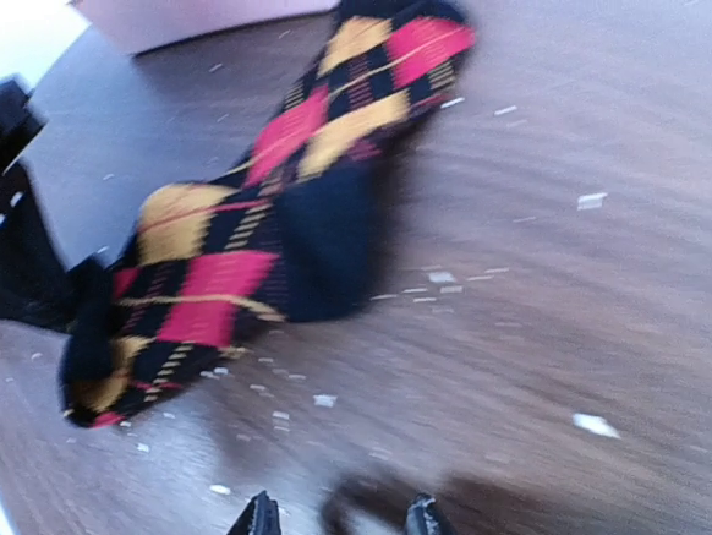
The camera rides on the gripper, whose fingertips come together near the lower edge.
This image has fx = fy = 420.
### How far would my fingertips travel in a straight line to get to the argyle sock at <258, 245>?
It measures 3.6 inches.

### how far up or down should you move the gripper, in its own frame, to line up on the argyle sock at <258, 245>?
It's 1.7 inches up in the gripper's frame.

